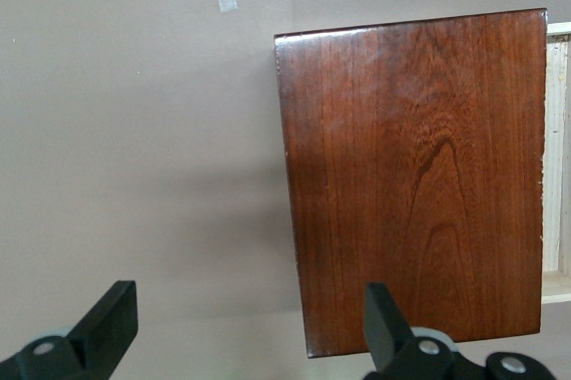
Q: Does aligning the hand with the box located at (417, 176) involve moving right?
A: Yes.
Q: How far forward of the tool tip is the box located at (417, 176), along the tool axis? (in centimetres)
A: 22.2
